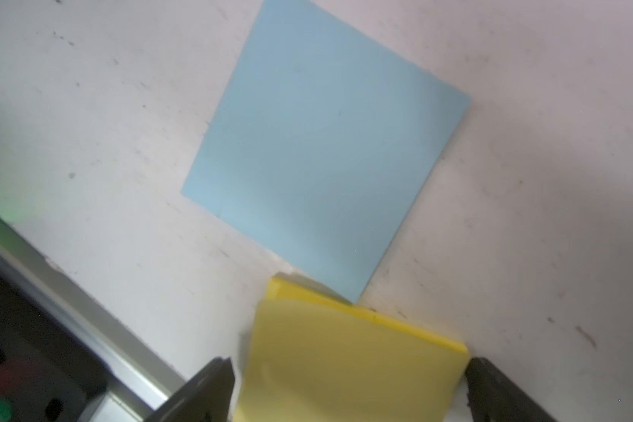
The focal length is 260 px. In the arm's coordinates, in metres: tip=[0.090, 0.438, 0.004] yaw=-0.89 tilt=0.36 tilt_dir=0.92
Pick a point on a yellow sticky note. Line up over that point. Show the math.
Yellow sticky note: at (347, 394)
Spot straight below the gripper: (343, 373)
Error right in the picture ≈ 0.002 m
Error up in the picture ≈ -0.003 m
Picture right, in the arm's axes = (cos(yaw), sin(yaw)) = (cos(-0.89), sin(-0.89)) = (0.629, -0.777)
Picture up, in the arm's axes = (-sin(yaw), cos(yaw)) = (0.777, 0.629)
Move = error right × picture right + error up × picture up = 0.002 × (0.629, -0.777) + (-0.003) × (0.777, 0.629) = (-0.001, -0.003) m
Target = tip + move = (0.090, 0.438) + (-0.001, -0.003) = (0.089, 0.435) m
Length of the move = √((-0.001)² + (-0.003)²) = 0.003 m
Lined up to begin with (within 0.02 m)? 0.003 < 0.02, so yes
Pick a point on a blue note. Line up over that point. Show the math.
Blue note: at (322, 157)
Spot straight below the gripper: (343, 373)
Error right in the picture ≈ -0.008 m
Error up in the picture ≈ 0.073 m
Picture right, in the arm's axes = (cos(yaw), sin(yaw)) = (cos(-0.89), sin(-0.89)) = (0.629, -0.777)
Picture up, in the arm's axes = (-sin(yaw), cos(yaw)) = (0.777, 0.629)
Move = error right × picture right + error up × picture up = -0.008 × (0.629, -0.777) + 0.073 × (0.777, 0.629) = (0.052, 0.052) m
Target = tip + move = (0.090, 0.438) + (0.052, 0.052) = (0.142, 0.490) m
Length of the move = √(0.052² + 0.052²) = 0.074 m
Lined up to begin with (within 0.02 m)? 0.074 ≥ 0.02, so no
